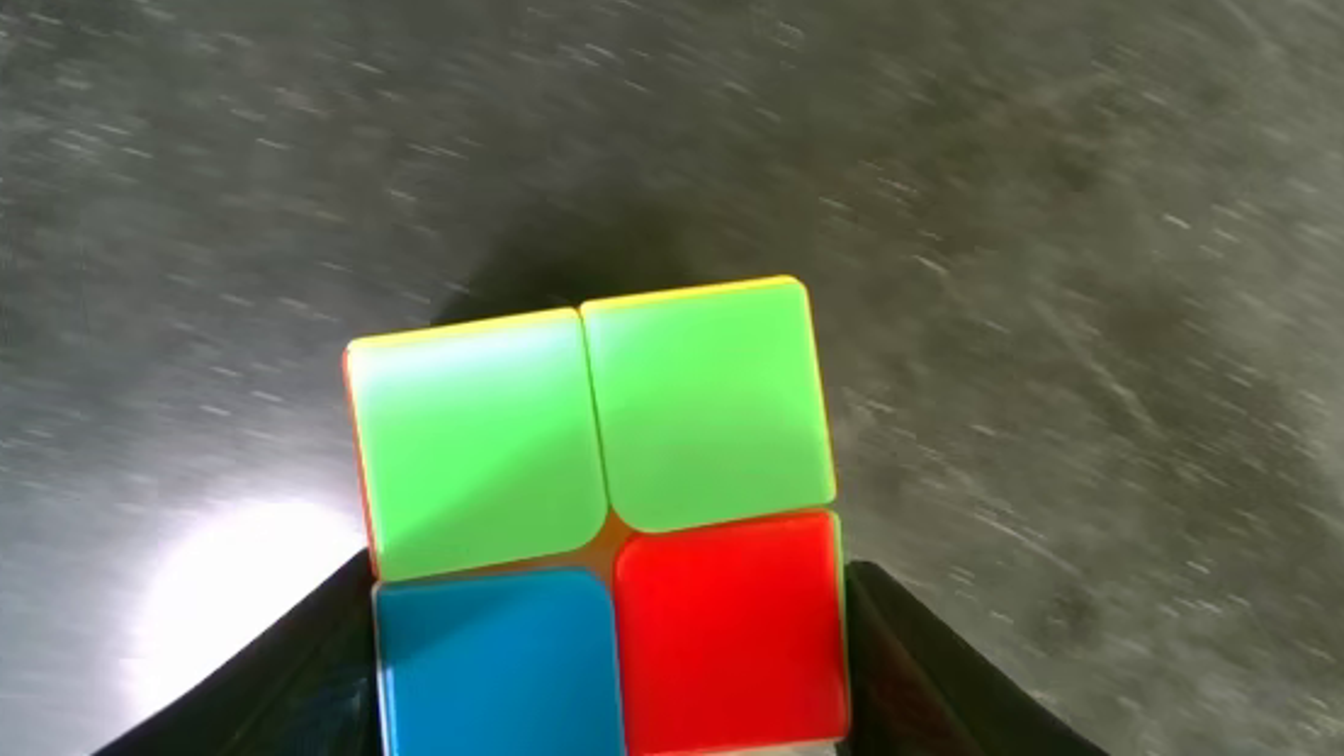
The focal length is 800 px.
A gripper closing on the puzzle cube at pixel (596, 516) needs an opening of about 0.03 m.
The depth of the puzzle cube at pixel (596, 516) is 0.09 m.
